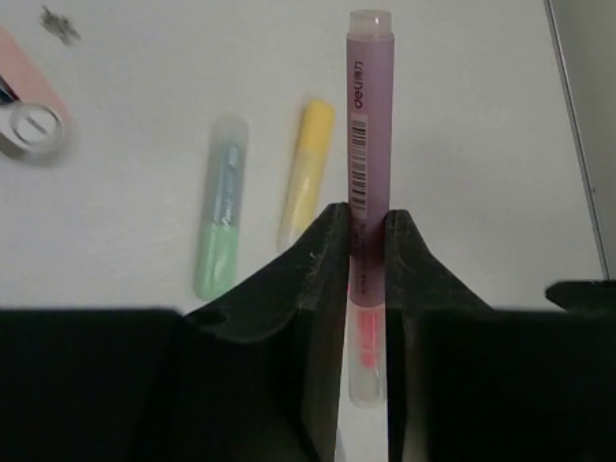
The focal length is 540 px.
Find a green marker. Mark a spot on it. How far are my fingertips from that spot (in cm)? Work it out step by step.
Where the fingertips would meet: pixel (365, 218), depth ~ 14.9 cm
Green marker: pixel (224, 179), depth ~ 34.3 cm
Ahead = object depth - fingertip depth = 34.3 - 14.9 = 19.4 cm
Right of the fingertips ~ -9.8 cm
Down from the fingertips ~ -0.2 cm
Straight-line distance = sqrt(ahead**2 + right**2 + down**2) = sqrt(19.4**2 + (-9.8)**2 + (-0.2)**2) = 21.7 cm
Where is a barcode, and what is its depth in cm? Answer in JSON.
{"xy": [358, 120], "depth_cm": 12.8}
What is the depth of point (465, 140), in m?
0.558
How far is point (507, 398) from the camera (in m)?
0.031
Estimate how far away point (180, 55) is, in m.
0.350
